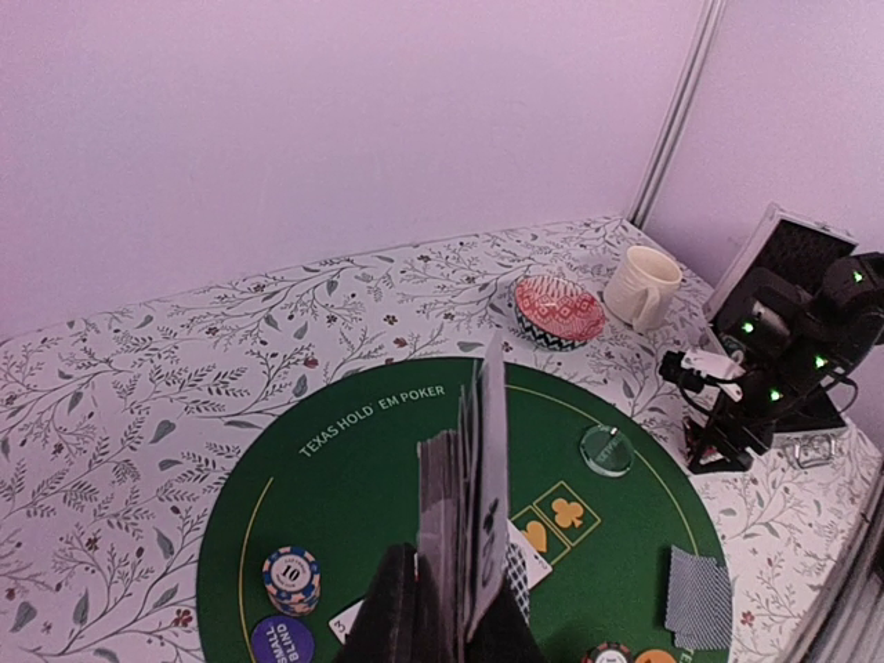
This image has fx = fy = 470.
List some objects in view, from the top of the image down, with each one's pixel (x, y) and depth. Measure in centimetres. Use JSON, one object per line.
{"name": "white mug", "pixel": [642, 287], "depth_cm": 59.4}
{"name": "red patterned bowl", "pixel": [558, 314], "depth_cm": 59.9}
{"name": "clear glass", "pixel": [605, 450], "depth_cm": 45.5}
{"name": "green poker mat", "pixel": [334, 477], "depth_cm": 39.4}
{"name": "poker chip", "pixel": [292, 575], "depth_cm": 28.3}
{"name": "poker chip", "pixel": [276, 638], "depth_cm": 27.7}

